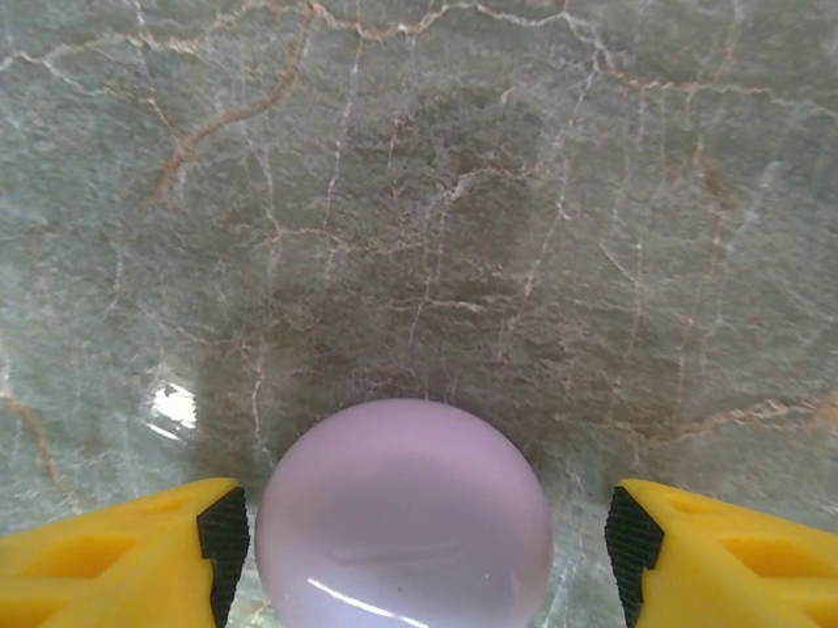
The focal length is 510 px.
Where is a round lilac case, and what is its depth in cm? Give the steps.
Position in the image: (402, 517)
Opposite edges: (258, 513), (549, 513)
Span in pixels = 549 - 258 = 291 px
Physical span ≈ 4.7 cm
Depth = focal length × physical span / span in pixels = 510 × 4.7 / 291 = 8.2 cm
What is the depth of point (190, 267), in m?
0.09
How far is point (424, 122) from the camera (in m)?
0.08
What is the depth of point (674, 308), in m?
0.09
